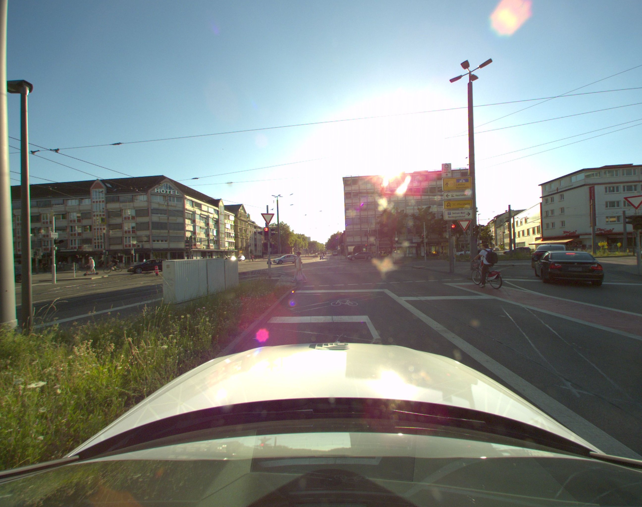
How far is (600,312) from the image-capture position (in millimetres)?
5674

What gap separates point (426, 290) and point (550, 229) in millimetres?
65678

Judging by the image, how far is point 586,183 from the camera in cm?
4589

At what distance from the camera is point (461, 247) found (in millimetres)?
55357

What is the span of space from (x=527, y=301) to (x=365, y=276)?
8.39 metres

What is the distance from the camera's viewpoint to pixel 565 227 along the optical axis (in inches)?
1997

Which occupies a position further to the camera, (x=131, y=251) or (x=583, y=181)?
(x=583, y=181)

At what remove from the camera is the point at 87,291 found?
1177cm

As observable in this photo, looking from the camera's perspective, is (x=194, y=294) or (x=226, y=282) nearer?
(x=194, y=294)

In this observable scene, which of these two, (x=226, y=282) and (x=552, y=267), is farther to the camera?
(x=552, y=267)

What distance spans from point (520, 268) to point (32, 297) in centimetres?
2732

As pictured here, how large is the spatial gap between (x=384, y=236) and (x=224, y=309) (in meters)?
50.9

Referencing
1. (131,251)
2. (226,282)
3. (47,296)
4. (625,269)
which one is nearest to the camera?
(226,282)

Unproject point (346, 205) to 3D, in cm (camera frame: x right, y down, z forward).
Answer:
(516, -1124, 5826)

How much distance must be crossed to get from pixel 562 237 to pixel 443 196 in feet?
181

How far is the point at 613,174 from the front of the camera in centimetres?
4585

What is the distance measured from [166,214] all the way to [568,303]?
64.7 metres

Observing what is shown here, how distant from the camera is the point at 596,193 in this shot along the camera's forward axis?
44.6m

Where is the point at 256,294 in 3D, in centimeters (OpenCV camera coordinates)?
(-219, 133, 759)

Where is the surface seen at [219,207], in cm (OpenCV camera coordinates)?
(-3295, -1354, 7451)

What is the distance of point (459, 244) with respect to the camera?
169ft

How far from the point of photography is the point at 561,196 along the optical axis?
169ft

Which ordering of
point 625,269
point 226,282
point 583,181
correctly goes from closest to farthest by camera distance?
point 226,282
point 625,269
point 583,181
